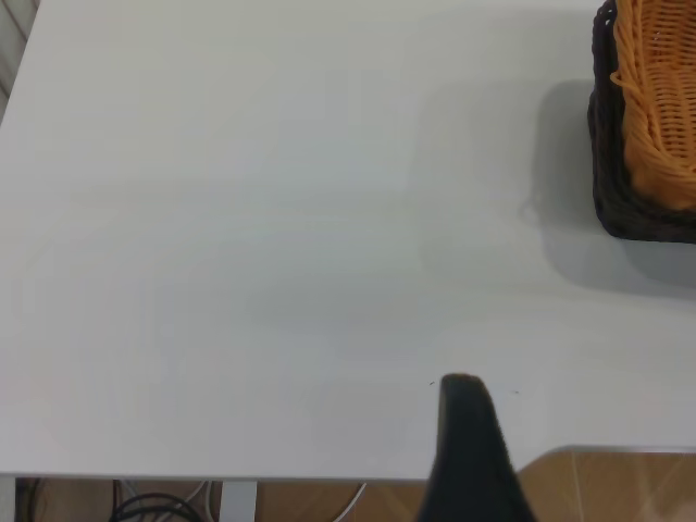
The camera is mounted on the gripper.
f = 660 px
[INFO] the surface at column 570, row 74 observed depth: 61 cm
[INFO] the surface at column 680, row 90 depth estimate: 57 cm
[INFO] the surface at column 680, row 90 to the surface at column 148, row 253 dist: 46 cm
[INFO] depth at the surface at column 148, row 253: 52 cm
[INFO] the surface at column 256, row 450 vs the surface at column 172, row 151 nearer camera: the surface at column 256, row 450
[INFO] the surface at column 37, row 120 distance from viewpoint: 58 cm
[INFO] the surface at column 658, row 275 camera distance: 52 cm
